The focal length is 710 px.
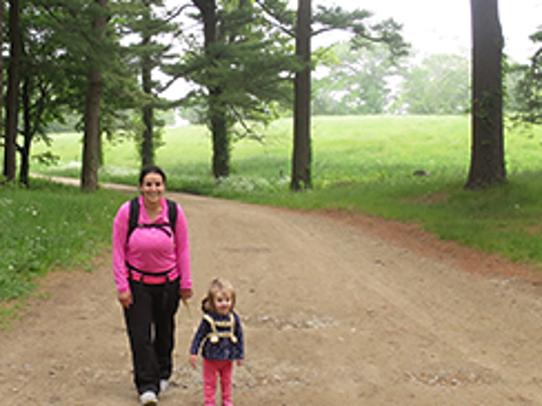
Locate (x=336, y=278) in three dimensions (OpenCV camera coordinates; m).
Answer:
(0.91, 1.09, 10.24)

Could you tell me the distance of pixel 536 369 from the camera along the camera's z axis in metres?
6.62

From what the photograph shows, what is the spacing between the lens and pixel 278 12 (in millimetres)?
29615

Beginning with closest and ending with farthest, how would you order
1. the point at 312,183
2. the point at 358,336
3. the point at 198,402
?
the point at 198,402, the point at 358,336, the point at 312,183

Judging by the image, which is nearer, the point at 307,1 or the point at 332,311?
the point at 332,311

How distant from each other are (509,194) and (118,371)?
1269 cm

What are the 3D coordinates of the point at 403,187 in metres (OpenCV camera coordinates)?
(3.66, -0.41, 20.39)

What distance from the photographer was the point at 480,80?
17.4m

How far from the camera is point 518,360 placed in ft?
22.5

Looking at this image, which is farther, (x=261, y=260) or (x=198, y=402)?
(x=261, y=260)

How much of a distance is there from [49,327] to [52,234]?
4257 mm

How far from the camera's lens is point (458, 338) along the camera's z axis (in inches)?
297

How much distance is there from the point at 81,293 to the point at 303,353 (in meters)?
3.45

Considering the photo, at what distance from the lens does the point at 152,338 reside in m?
5.57

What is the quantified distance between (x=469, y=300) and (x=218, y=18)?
23.9 meters

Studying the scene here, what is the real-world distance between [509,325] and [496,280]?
2.30m

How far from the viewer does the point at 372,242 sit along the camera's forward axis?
13.7 m

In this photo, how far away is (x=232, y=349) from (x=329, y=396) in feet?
3.27

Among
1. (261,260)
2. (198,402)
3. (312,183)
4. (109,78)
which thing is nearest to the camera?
(198,402)

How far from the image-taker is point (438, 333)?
7676mm

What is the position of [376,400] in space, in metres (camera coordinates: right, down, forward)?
(0.82, 1.57, 5.64)

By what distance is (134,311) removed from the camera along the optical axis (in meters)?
5.55

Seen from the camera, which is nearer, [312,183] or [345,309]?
[345,309]
